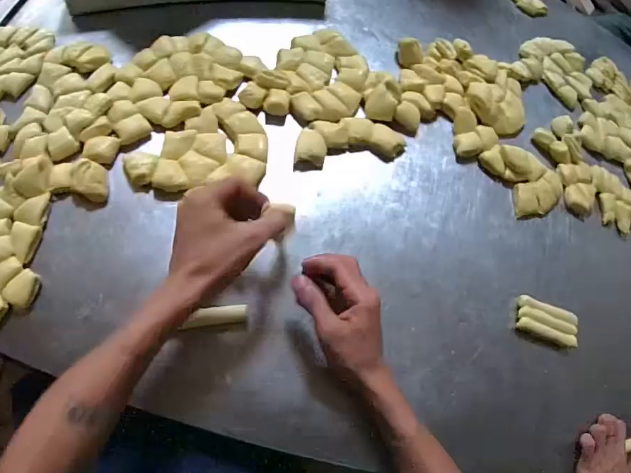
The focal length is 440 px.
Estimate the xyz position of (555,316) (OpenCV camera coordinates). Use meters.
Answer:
(0.294, 0.088, 0.467)

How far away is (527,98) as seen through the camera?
62.3 cm

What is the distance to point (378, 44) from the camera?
59.8 centimetres

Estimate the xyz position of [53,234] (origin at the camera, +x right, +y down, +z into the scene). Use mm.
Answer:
(-288, -9, 420)

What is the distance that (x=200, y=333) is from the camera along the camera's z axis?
0.412 meters

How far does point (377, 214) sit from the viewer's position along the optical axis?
497mm

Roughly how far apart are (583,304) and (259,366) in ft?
1.406

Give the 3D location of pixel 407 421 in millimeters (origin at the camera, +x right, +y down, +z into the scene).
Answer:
(86, 166, 364)

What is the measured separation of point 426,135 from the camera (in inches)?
21.52

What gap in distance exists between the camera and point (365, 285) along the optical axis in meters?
0.405

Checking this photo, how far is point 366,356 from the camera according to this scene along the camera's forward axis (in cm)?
37.2

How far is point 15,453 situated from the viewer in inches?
8.64

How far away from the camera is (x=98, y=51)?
499 mm

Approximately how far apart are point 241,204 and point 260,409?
0.638 feet

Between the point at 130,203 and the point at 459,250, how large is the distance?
38.0 centimetres

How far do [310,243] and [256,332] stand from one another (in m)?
0.113
